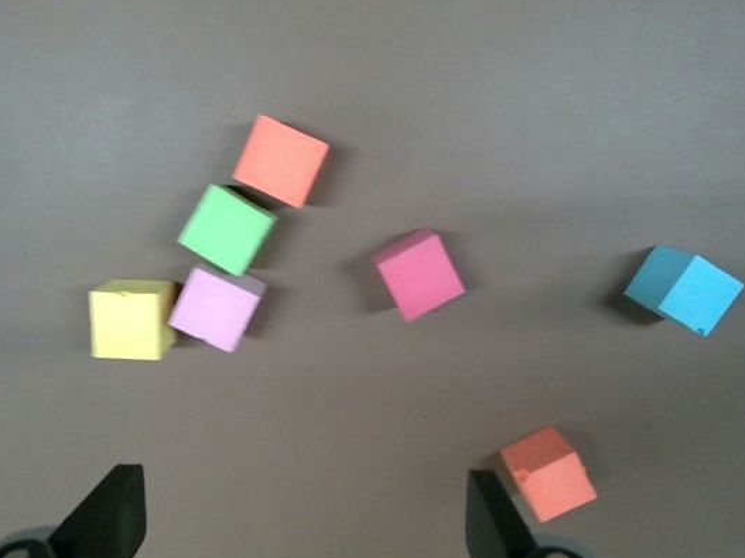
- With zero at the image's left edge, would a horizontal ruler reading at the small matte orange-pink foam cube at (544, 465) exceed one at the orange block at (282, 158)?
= yes
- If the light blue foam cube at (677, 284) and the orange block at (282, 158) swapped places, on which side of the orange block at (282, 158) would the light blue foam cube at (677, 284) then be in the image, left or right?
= left
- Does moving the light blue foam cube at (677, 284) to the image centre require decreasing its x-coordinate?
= yes
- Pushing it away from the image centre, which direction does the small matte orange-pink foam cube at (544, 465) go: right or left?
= right
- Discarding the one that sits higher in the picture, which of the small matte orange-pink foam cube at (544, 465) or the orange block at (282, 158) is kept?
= the small matte orange-pink foam cube
